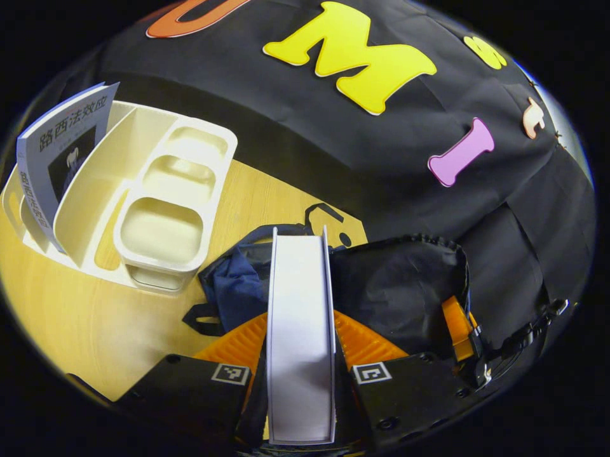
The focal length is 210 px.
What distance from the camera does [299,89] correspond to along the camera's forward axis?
14.03 inches

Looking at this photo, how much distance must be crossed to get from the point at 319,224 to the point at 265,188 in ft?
0.652

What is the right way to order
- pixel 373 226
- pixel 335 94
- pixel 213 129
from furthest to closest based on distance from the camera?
pixel 373 226
pixel 335 94
pixel 213 129

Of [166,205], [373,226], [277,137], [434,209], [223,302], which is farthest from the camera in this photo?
[373,226]

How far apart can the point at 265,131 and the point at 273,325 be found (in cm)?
48.1

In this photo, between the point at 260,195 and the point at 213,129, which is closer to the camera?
the point at 213,129

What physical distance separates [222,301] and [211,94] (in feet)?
1.615

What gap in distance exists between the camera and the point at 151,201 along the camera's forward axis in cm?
16.8

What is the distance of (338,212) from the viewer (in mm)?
709

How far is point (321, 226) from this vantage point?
604 millimetres

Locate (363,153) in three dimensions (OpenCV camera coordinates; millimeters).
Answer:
(158, -231, 494)

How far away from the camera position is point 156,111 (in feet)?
0.596

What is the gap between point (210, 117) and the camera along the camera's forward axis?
37.9 cm

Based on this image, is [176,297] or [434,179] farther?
[434,179]

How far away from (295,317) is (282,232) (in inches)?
14.03

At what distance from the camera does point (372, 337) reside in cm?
9.4

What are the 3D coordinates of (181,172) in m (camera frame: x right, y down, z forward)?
(-0.156, -0.082, 0.212)

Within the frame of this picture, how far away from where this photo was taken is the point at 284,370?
80mm

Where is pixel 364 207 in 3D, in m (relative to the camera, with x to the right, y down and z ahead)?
(0.210, -0.086, 0.687)

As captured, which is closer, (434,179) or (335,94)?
(335,94)

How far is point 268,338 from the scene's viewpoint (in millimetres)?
93

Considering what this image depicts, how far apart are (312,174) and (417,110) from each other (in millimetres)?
382

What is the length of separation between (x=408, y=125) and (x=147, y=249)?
61.7 centimetres
